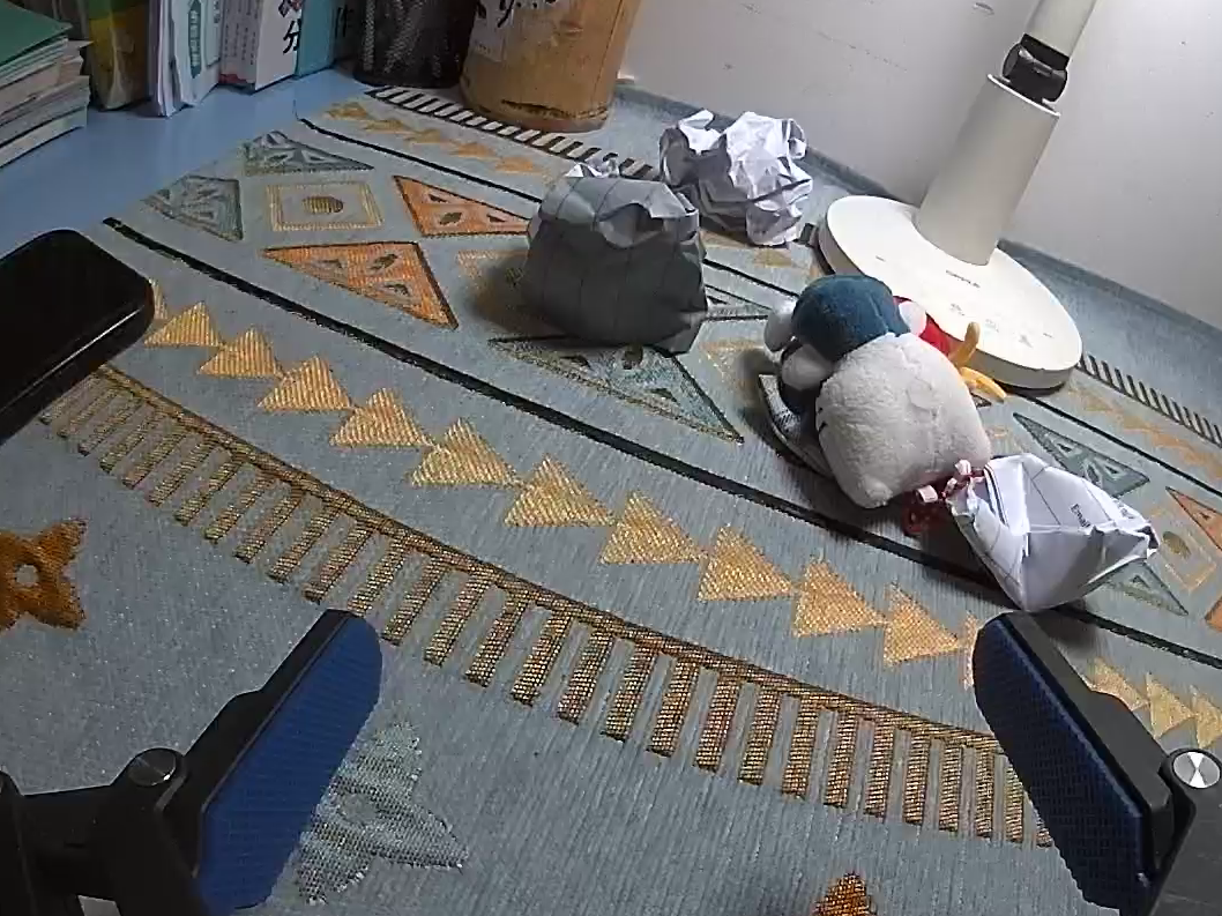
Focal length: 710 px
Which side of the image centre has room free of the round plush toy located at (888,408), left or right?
left
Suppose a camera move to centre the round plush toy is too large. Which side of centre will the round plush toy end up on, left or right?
left
